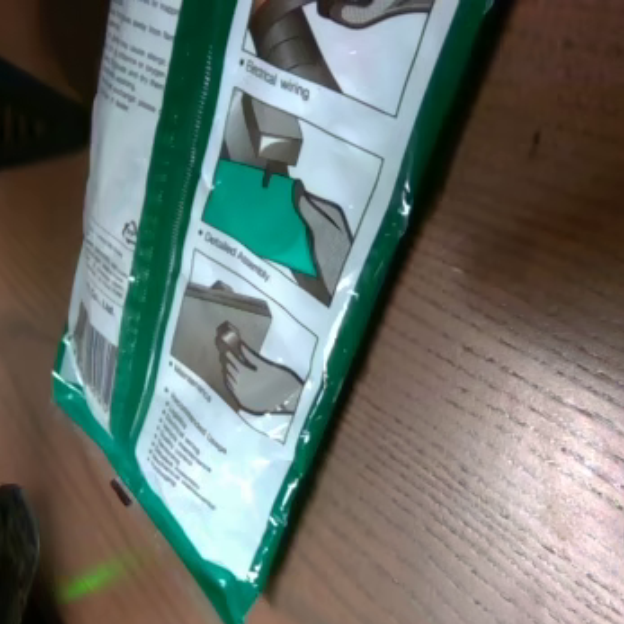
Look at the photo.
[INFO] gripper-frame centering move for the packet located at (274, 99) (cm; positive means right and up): [-1.2, 6.1]
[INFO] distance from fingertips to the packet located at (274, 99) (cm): 10.1
